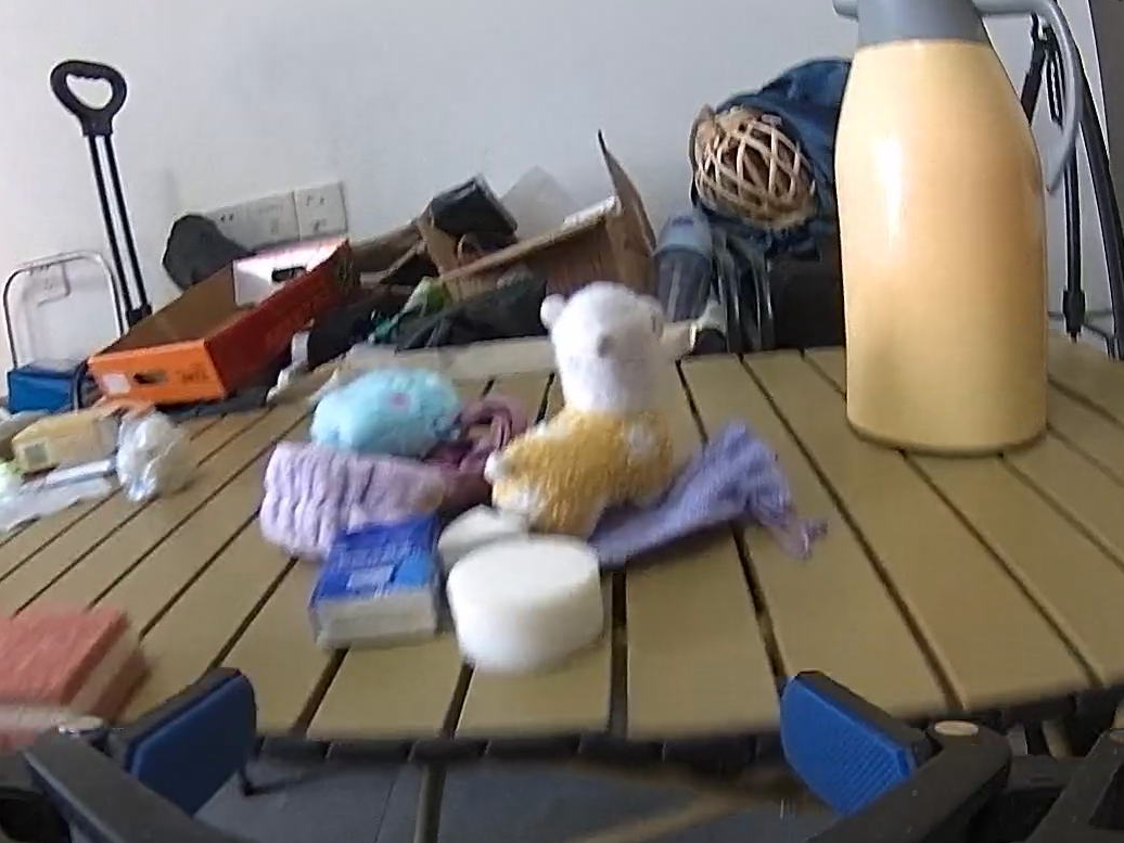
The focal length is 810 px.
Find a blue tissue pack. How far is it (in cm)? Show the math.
Pixel: (380, 580)
Endpoints: (312, 589), (439, 577)
Apparent span = √((439 - 312)² + (589 - 577)²) = 128 px
Physical span ≈ 5.7 cm
Distance = focal length · physical span / apparent span = 810 · 5.7 / 128 = 36.1 cm
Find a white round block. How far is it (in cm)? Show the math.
Pixel: (526, 602)
Endpoints: (452, 620), (602, 587)
Apparent span = √((602 - 452)² + (620 - 587)²) = 154 px
Physical span ≈ 6.1 cm
Distance = focal length · physical span / apparent span = 810 · 6.1 / 154 = 32.1 cm
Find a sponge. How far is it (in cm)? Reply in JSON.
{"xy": [27, 671], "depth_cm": 29.0}
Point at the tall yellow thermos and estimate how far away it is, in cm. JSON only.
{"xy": [944, 215], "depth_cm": 40.4}
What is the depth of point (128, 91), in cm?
123.9
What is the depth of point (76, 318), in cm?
140.0
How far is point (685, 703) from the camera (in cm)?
27.6
